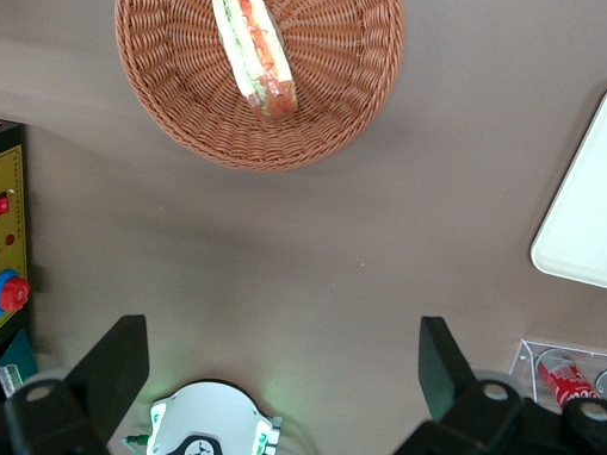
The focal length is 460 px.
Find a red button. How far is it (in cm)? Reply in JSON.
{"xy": [14, 294], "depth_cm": 56.8}
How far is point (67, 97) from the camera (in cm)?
55.1
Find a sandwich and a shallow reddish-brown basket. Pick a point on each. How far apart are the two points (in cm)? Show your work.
Sandwich: at (254, 47), depth ~ 43.1 cm
Shallow reddish-brown basket: at (342, 14), depth ~ 50.0 cm
Difference across the image ~ 10.1 cm
Depth difference = 50.0 - 43.1 = 6.9 cm
Straight-line distance = sqrt(difference across the image**2 + depth difference**2) = sqrt(10.1**2 + 6.9**2) = 12.2 cm
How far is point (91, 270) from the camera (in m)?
0.636
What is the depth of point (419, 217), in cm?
59.7
